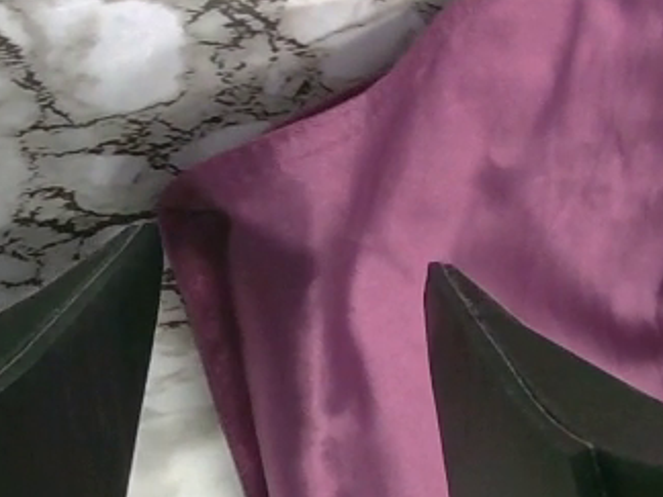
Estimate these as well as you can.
the spot at pixel (250, 68) rearward offset from the spot at pixel (434, 289) (centimetres) = 2.2
nearer of the spot at pixel (645, 279) and the spot at pixel (385, 455) = spot at pixel (385, 455)
the spot at pixel (189, 303) compared to the spot at pixel (89, 279), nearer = spot at pixel (89, 279)
the spot at pixel (48, 1) camera distance (centimetres) = 13.1
3D distance between the spot at pixel (385, 455) and the spot at pixel (89, 279) (centimetres) = 12.5
